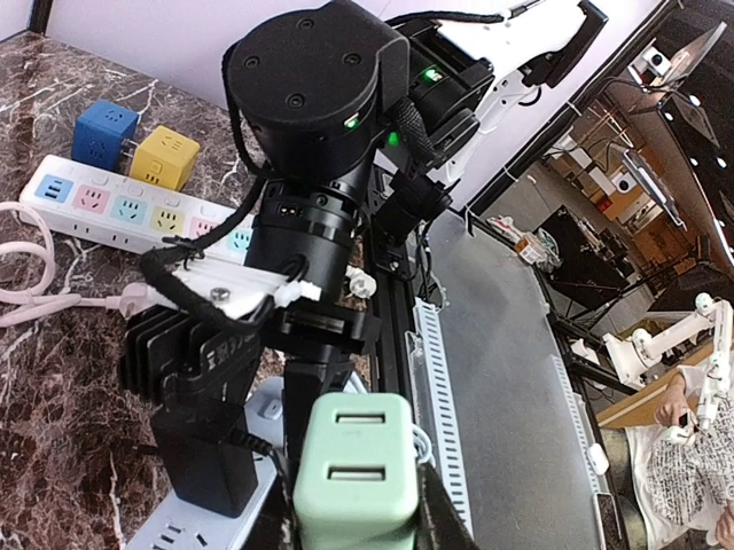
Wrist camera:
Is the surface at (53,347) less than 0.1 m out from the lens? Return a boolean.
False

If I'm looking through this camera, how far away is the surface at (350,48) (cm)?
13.4

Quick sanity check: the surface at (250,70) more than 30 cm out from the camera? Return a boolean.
False

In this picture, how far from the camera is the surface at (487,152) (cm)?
76.5

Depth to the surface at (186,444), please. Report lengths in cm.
13.2

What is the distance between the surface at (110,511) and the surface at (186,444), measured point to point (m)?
0.168

